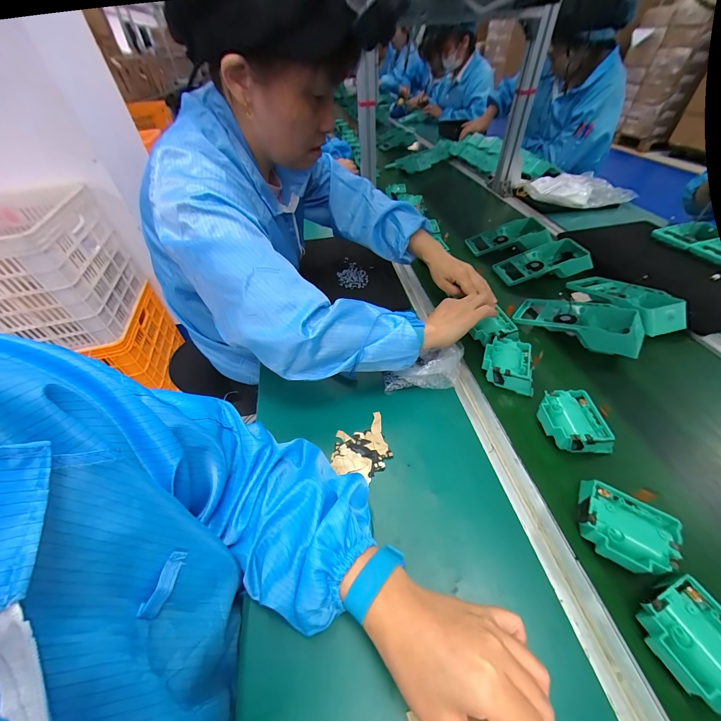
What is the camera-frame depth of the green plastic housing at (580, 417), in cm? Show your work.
Edge pixels: (538, 421), (606, 421)
True size across the line of sight ≈ 8.8 cm
Size in the image = 606 - 538 = 68 px
Focal length ≈ 300 px
Distance from the camera = focal length * true size / size in the image = 300 * 8.8 / 68 = 38.8 cm
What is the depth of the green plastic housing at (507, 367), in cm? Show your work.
Edge pixels: (507, 337), (507, 390)
True size across the line of sight ≈ 8.2 cm
Size in the image = 390 - 337 = 53 px
Distance from the camera = focal length * true size / size in the image = 300 * 8.2 / 53 = 46.4 cm
